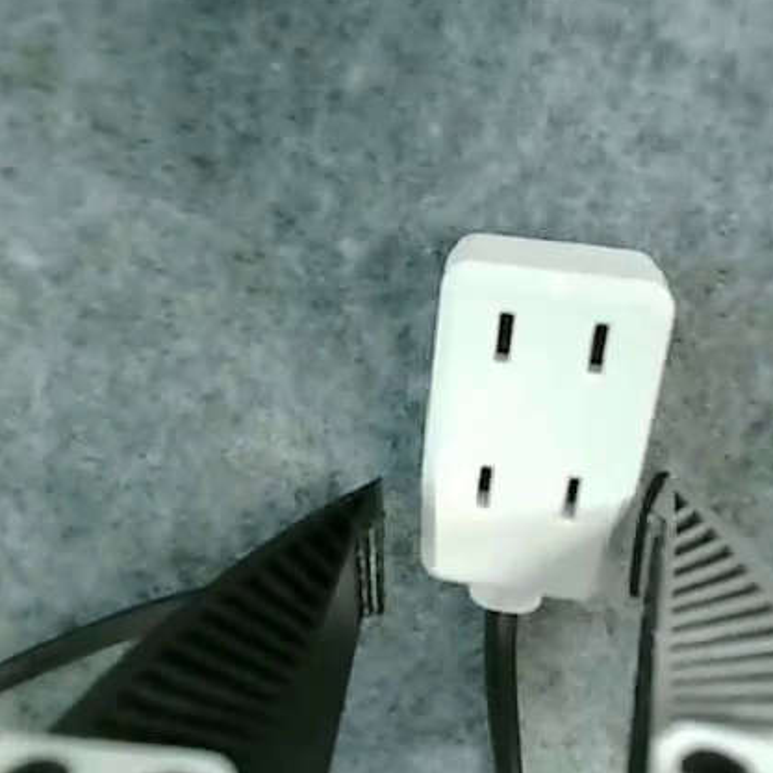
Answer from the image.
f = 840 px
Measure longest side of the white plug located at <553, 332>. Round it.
Somewhere around 5 cm.
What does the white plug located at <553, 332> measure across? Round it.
Looks like 3 cm.
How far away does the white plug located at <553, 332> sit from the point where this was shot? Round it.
Roughly 11 cm.
